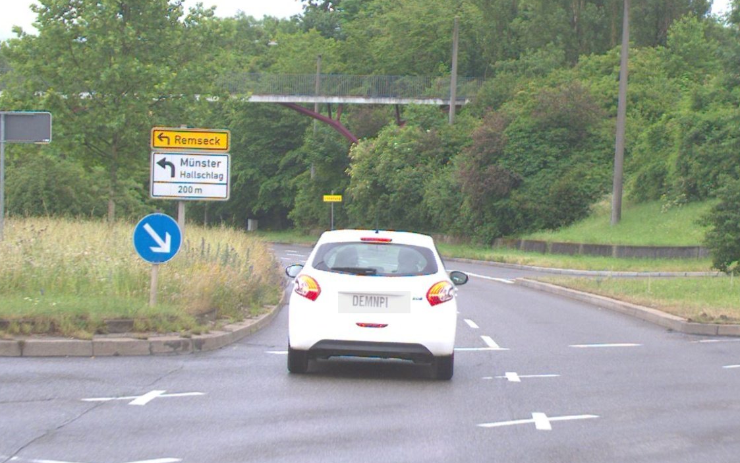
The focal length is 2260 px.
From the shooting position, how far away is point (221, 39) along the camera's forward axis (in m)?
67.2

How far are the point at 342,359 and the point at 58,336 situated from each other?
331 cm

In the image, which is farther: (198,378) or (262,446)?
(198,378)

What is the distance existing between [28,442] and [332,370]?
8.34 meters

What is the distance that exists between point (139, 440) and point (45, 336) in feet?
26.0

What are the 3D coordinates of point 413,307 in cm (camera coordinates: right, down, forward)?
(41, 71, 2150)

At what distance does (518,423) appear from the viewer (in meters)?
18.1

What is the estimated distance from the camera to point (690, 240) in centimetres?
7398

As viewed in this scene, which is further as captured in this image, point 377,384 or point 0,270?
point 0,270

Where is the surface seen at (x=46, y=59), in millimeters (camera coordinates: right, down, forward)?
(-9672, -5098, 67777)

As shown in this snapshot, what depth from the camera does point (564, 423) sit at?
18.2 meters

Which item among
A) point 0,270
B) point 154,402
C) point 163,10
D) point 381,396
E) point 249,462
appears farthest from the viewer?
point 163,10

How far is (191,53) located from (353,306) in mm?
45571

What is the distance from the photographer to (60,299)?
26.8 metres

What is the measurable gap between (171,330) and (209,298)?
2863 millimetres

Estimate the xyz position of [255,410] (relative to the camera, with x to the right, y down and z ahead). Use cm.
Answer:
(-95, 148, 1876)

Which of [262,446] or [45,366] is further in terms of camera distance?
[45,366]

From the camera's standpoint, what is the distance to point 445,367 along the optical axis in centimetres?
2198

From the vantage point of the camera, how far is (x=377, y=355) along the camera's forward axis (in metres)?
21.4

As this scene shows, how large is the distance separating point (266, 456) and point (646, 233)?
65176mm

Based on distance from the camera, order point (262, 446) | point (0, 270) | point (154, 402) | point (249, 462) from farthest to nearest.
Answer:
point (0, 270) > point (154, 402) > point (262, 446) > point (249, 462)

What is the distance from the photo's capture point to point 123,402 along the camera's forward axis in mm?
18601

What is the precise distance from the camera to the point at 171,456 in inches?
584
